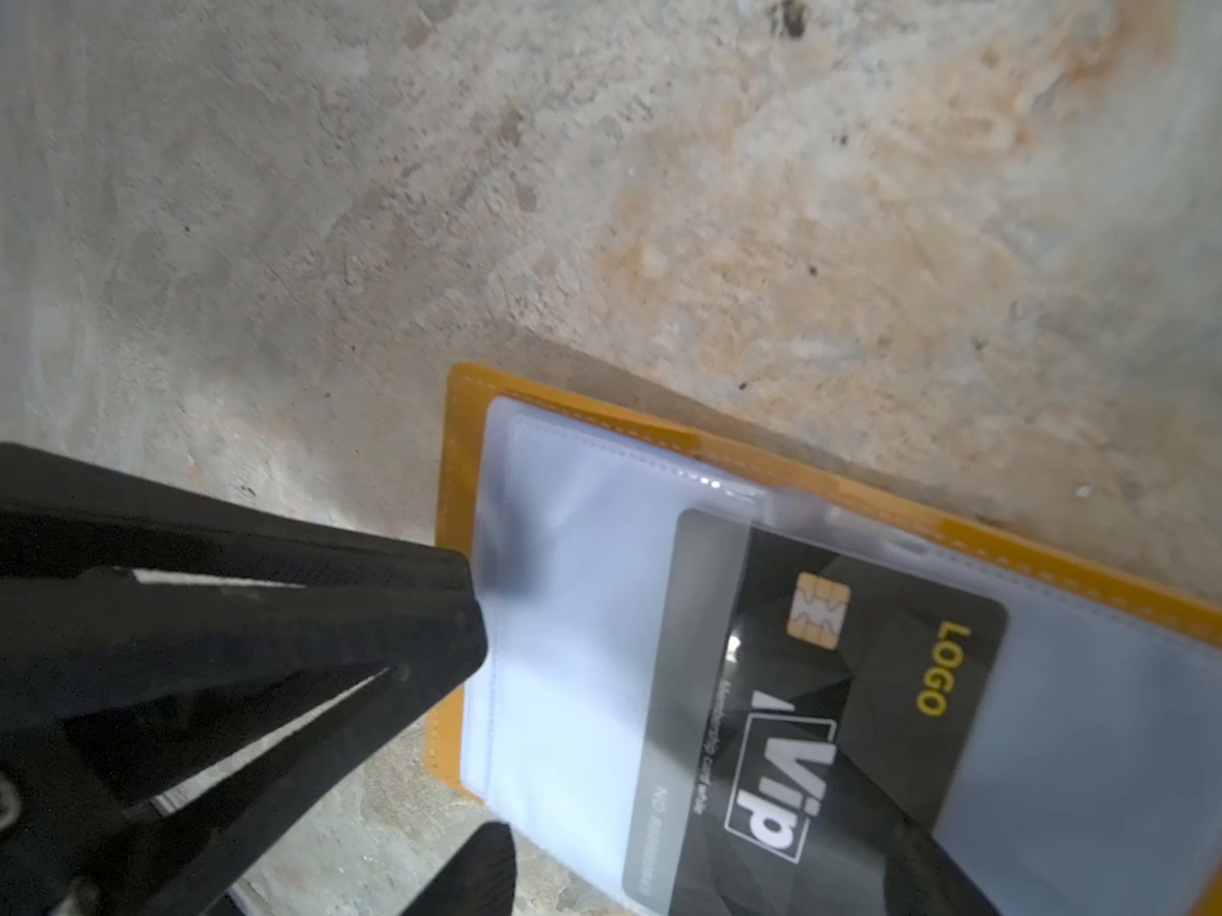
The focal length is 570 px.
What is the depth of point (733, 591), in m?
0.11
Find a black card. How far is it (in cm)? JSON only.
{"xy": [827, 658], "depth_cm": 10.1}
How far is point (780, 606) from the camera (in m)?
0.10
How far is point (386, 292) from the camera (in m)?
0.15
